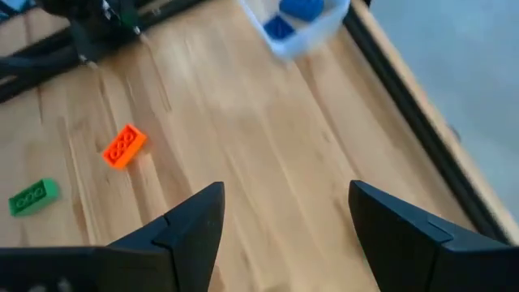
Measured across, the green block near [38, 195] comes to 3.8 centimeters.
